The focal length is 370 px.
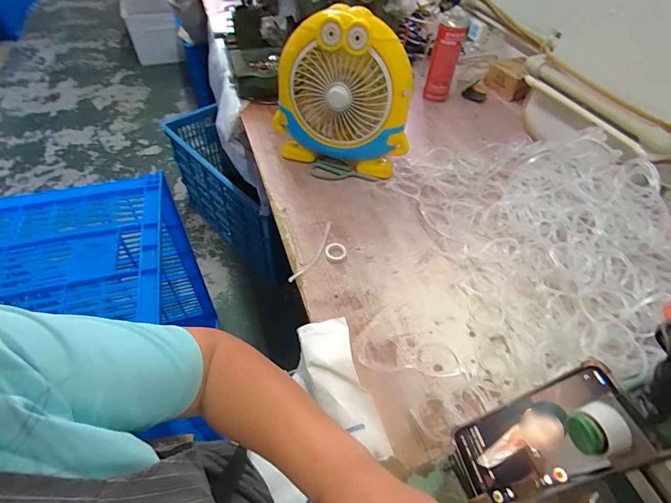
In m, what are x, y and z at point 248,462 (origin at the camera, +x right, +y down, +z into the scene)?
(-0.113, 0.276, 0.481)

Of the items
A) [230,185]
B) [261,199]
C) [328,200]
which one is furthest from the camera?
[230,185]

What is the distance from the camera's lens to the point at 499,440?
1.165 ft

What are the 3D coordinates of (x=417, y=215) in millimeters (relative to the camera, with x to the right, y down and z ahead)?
(152, -66, 679)

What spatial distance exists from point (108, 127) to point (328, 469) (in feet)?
7.930

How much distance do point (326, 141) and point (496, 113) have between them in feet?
1.720

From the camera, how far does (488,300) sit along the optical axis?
56.3 centimetres

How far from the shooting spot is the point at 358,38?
595 millimetres

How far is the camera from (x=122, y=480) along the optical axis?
225 mm

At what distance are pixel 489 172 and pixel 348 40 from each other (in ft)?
1.174

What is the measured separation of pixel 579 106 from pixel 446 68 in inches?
12.55

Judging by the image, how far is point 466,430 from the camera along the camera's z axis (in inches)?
15.07

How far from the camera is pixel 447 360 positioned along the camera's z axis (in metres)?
0.503

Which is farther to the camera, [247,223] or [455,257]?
[247,223]

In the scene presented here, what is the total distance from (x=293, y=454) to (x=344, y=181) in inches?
21.46

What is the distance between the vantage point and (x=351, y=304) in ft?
1.820

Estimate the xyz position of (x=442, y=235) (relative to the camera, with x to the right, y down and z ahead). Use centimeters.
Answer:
(18.8, -2.7, 64.7)

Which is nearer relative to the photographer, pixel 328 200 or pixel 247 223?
pixel 328 200

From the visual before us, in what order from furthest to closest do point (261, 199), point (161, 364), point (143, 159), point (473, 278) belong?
point (143, 159), point (261, 199), point (473, 278), point (161, 364)

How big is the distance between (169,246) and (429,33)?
44.83 inches

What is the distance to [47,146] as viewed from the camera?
75.47 inches

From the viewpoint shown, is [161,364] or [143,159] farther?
[143,159]

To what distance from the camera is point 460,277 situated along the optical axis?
0.594 meters
